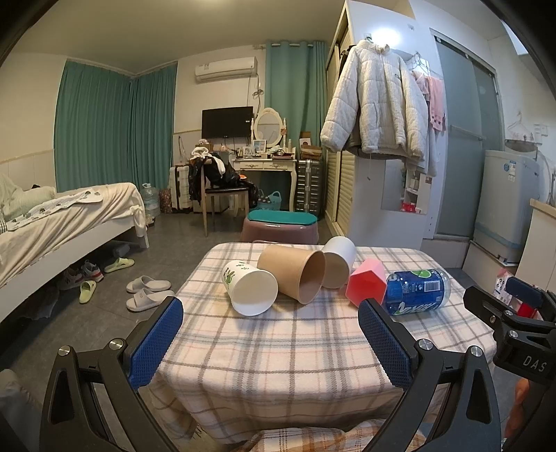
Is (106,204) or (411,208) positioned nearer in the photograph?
(106,204)

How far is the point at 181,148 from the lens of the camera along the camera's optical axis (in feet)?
9.335

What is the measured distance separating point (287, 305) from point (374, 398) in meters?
0.197

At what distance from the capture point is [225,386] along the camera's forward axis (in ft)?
0.619

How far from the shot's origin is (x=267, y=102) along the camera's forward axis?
2.449 meters

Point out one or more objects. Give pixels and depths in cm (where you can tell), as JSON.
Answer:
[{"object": "white jacket", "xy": [378, 104], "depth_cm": 89.1}, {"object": "plain white cup", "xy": [337, 260], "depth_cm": 34.5}, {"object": "bed", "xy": [63, 222]}, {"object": "pink hexagonal cup", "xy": [366, 287], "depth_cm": 29.8}, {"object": "teal cushion", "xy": [283, 217], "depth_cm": 94.6}, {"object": "brown paper cup", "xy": [293, 274], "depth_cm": 29.8}]

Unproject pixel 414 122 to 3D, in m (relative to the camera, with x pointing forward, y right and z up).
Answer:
(0.831, 0.773, 0.618)

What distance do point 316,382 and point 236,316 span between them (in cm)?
15.2

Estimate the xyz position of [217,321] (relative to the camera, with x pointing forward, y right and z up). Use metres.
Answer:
(0.287, -0.076, -0.120)

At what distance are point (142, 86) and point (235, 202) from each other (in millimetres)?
2822

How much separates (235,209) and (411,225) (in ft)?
6.999

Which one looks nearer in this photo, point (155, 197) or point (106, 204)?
point (106, 204)

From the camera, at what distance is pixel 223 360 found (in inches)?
8.71

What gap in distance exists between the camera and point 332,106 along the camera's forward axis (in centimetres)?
92.1

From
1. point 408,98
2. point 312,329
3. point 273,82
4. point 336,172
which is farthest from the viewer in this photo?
point 273,82

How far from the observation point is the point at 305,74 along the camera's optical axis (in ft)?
7.314

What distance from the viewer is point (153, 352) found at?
0.233ft

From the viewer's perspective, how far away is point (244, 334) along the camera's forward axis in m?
0.265
